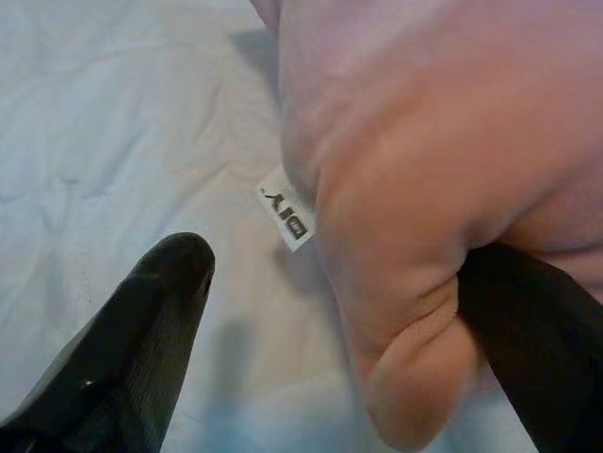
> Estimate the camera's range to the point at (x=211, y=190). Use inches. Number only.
8.6
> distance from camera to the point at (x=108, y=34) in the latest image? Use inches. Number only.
11.9
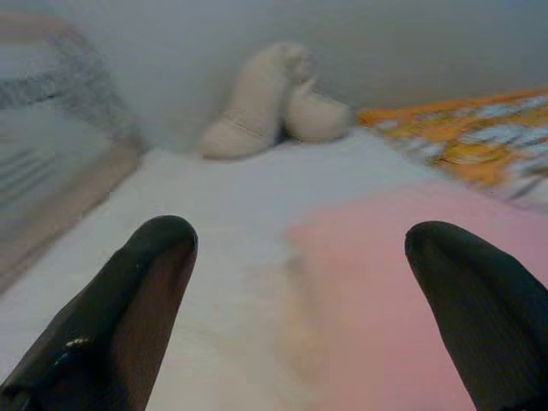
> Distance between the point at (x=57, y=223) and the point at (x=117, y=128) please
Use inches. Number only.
20.2
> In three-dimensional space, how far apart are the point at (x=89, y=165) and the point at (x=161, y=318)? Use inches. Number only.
40.3
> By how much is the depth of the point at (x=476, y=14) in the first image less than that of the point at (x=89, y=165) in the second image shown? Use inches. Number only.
35.2
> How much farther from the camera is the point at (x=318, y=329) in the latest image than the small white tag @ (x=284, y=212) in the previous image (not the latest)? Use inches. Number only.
10.0
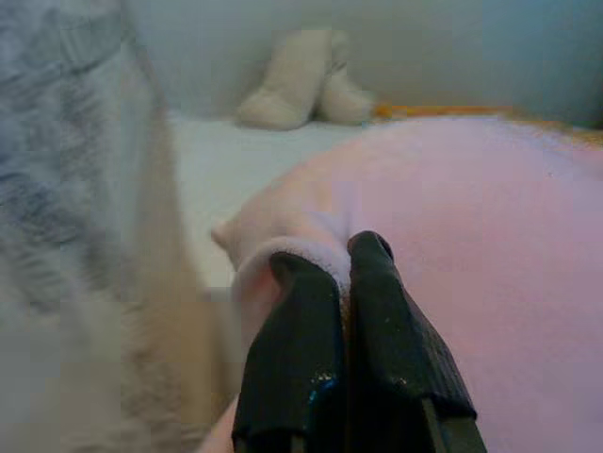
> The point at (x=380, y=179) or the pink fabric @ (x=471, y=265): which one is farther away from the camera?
point at (x=380, y=179)
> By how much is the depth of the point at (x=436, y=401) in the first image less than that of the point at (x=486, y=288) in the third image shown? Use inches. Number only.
0.9
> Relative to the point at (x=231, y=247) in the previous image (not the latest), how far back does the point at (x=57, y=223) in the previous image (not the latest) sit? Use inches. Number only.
5.7
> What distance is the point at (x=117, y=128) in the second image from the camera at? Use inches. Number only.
46.2
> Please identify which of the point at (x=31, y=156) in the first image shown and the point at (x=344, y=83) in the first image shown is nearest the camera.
point at (x=344, y=83) in the first image shown
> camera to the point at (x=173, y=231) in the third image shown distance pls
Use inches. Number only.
24.6
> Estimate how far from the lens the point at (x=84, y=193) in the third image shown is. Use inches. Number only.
14.1
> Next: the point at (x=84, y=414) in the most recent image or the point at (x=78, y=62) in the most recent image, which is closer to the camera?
point at (x=84, y=414) in the most recent image
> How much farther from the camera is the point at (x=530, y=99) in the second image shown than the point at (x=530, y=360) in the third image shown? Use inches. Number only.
44.6
